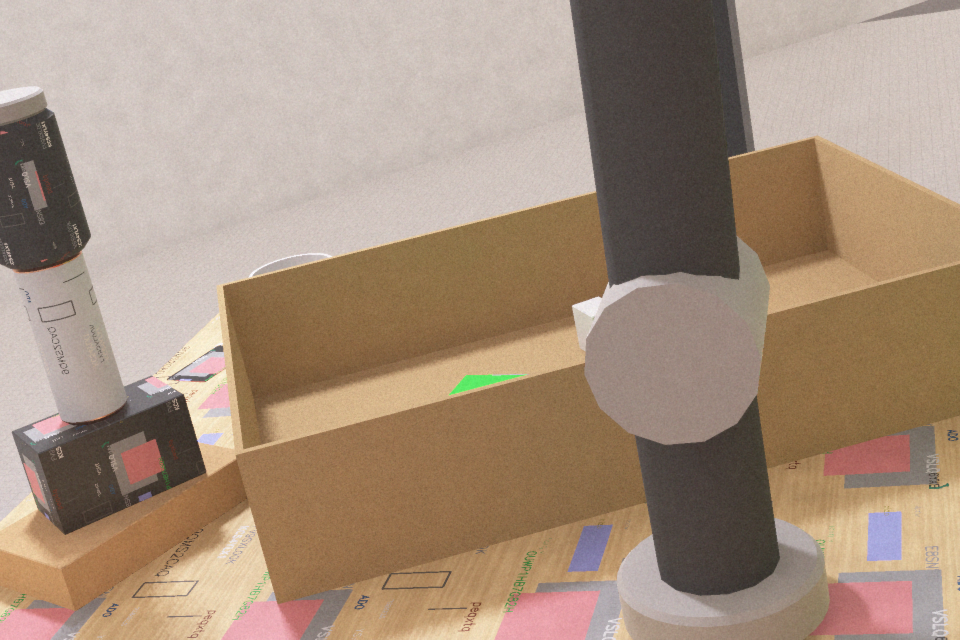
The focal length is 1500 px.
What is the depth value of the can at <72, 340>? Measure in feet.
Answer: 3.7
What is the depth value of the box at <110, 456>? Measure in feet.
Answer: 3.8
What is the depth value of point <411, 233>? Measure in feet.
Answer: 13.7
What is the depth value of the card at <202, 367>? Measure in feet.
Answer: 5.1
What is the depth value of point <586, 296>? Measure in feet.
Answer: 4.8
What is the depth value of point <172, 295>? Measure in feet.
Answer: 13.4
